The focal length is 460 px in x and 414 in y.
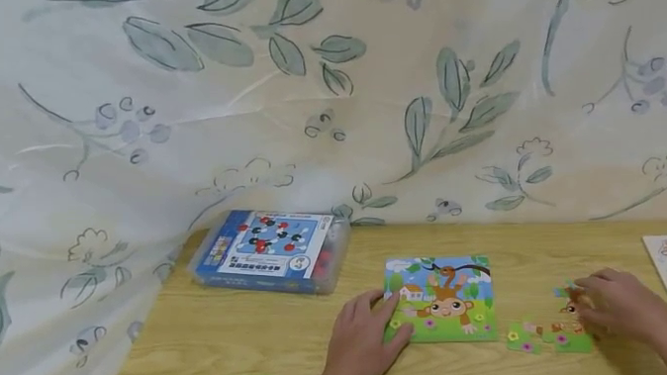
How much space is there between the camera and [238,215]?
0.75m

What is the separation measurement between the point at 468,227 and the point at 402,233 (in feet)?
0.34

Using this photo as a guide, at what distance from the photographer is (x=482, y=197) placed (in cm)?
65.8

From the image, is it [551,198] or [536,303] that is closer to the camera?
[536,303]

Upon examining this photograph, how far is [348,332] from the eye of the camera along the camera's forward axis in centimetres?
55.3

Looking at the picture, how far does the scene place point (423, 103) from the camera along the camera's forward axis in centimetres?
55.3

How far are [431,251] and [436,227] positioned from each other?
2.13 inches

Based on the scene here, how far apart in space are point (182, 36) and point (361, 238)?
0.38 m

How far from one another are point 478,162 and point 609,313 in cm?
27.2

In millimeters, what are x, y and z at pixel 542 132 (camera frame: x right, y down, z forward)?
(264, -81, 565)

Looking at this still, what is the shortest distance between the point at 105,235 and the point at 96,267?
0.184 ft

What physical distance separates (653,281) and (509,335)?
0.720 feet

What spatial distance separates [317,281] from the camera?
2.077 feet

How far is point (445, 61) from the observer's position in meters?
0.51

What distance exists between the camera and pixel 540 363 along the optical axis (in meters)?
0.50

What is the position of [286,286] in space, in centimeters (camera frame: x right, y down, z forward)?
(-6.3, 15.0, 64.8)

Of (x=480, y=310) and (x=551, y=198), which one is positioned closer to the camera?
(x=480, y=310)

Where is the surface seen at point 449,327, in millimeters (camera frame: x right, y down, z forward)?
(146, 198, 563)

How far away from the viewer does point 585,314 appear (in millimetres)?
514

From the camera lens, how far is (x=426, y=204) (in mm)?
691
